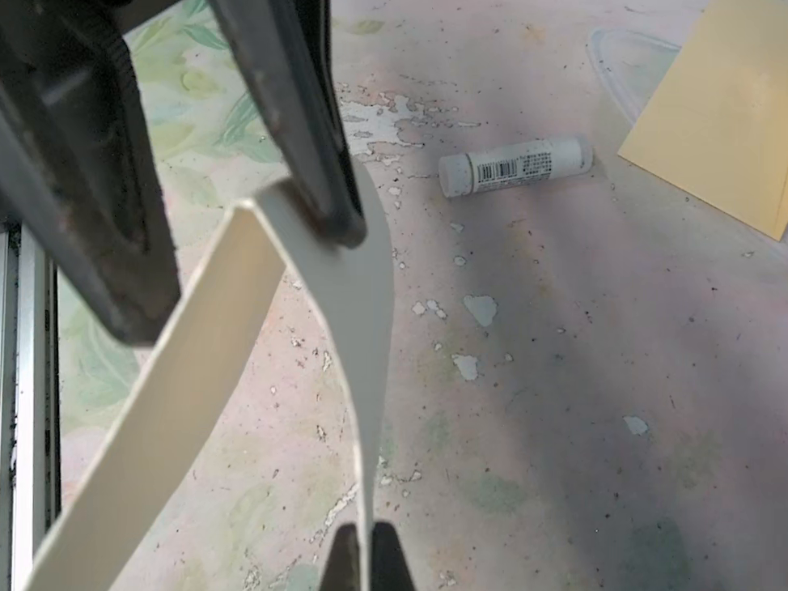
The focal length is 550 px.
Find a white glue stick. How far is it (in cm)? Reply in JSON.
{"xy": [558, 158], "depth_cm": 35.8}
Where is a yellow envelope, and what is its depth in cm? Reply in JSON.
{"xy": [726, 133], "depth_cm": 39.3}
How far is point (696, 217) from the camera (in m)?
0.362
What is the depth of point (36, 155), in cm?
7.0
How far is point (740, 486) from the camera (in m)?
0.286
